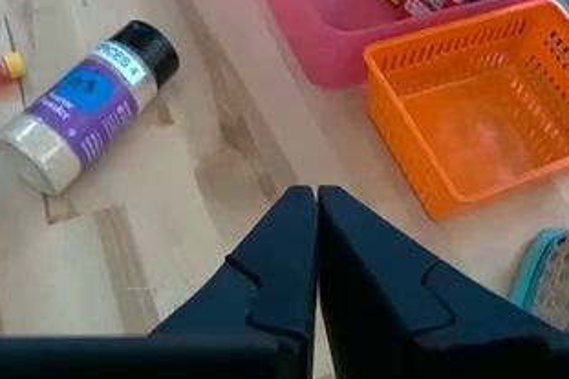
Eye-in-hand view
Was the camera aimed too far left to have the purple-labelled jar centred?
No.
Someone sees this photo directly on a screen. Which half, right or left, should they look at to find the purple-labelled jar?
Left.
